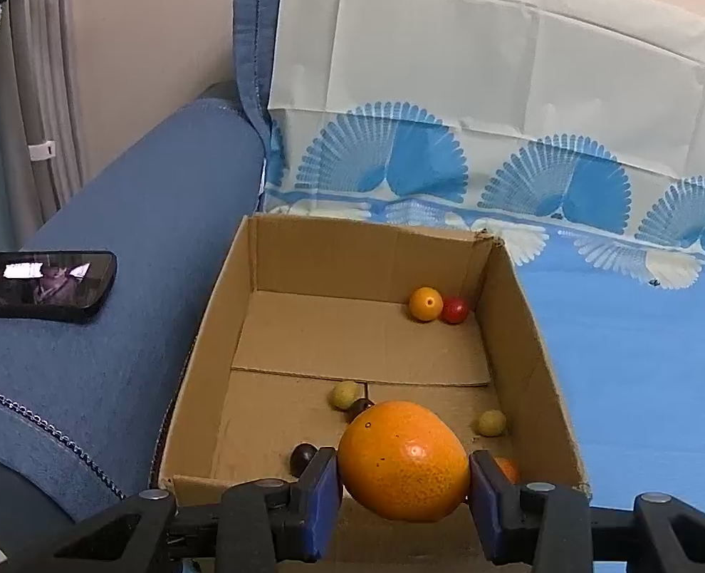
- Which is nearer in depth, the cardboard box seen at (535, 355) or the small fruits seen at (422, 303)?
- The cardboard box.
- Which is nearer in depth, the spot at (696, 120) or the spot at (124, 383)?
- The spot at (124, 383).
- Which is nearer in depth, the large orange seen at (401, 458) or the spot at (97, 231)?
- The large orange seen at (401, 458).
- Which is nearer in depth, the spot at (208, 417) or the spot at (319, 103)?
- The spot at (208, 417).
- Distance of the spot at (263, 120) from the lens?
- 811 millimetres.
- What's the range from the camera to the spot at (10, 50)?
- 663 millimetres.
